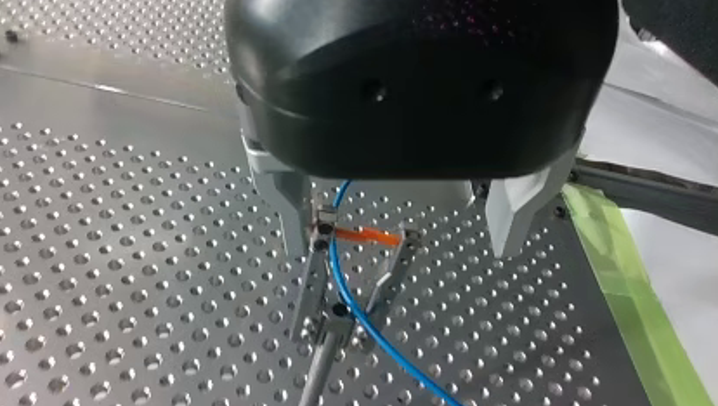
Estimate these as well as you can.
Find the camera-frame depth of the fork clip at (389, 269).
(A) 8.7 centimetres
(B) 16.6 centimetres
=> (B) 16.6 centimetres
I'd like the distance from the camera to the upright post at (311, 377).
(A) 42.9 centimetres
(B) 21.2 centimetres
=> (B) 21.2 centimetres
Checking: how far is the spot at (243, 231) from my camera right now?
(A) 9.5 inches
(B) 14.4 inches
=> (B) 14.4 inches
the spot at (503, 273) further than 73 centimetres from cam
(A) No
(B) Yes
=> (A) No
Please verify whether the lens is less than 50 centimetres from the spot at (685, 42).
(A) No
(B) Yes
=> (A) No
